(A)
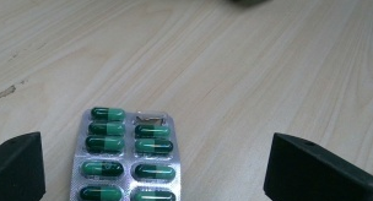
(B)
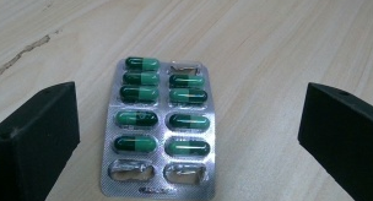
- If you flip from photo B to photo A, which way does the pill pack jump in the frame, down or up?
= down
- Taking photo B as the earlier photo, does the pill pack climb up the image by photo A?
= no
